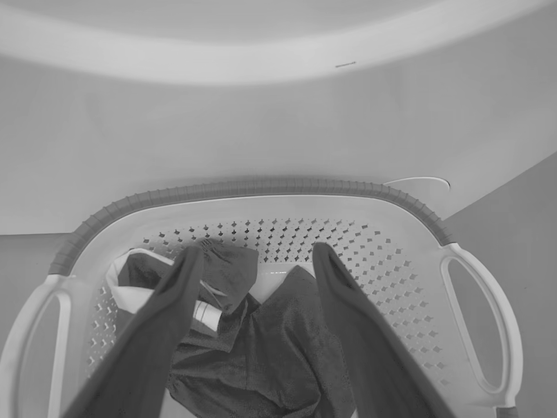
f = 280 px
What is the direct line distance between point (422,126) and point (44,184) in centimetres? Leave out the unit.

31.3

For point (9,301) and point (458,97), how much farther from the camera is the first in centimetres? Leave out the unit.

5.5

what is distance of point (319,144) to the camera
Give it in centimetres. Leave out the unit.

23.4

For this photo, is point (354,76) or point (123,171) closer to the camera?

point (354,76)

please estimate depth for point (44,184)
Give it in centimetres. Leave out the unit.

22.5

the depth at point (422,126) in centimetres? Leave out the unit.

23.4

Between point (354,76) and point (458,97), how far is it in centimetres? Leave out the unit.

8.7

